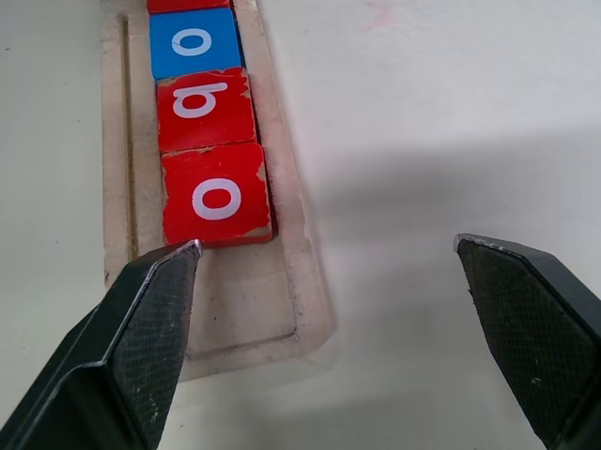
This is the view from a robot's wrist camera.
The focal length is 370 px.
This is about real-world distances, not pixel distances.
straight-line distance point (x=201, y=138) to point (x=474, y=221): 9.0 centimeters
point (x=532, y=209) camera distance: 11.9 centimeters
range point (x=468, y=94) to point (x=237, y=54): 8.7 centimeters
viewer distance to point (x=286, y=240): 11.1 centimeters
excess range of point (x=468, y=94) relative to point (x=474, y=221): 2.2 centimeters
